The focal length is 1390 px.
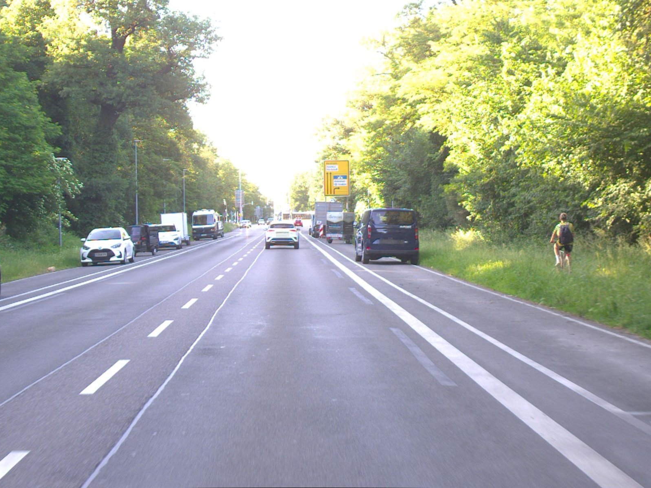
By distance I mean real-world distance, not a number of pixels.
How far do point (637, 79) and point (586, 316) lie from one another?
1836 cm

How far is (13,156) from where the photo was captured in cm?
6377

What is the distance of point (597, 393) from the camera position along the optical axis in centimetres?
1250

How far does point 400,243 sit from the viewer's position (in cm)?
4887

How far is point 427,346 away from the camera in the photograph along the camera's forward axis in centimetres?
1669

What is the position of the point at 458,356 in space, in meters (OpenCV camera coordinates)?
(1.49, 1.26, 15.66)

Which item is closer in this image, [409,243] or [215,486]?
[215,486]

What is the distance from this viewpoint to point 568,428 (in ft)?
34.2

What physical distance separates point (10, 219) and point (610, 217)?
29158 mm

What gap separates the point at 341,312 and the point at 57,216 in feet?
191

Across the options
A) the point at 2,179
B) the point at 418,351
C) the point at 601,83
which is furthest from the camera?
the point at 2,179

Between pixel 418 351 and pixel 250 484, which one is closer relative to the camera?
pixel 250 484

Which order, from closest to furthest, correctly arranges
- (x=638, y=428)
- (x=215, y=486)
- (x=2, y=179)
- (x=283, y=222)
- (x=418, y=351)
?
(x=215, y=486) < (x=638, y=428) < (x=418, y=351) < (x=2, y=179) < (x=283, y=222)

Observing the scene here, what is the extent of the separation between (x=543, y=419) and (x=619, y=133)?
94.5ft

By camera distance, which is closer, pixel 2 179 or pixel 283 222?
pixel 2 179

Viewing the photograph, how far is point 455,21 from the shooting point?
77388 mm

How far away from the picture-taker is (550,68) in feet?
161

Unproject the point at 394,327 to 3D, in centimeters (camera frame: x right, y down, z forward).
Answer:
(97, 116, 1954)

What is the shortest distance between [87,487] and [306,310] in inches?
604

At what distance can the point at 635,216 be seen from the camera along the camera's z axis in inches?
1657

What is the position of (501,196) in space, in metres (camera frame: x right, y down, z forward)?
(8.05, -2.15, 64.03)

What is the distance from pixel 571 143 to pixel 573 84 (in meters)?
2.11

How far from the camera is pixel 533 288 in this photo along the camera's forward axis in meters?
30.2
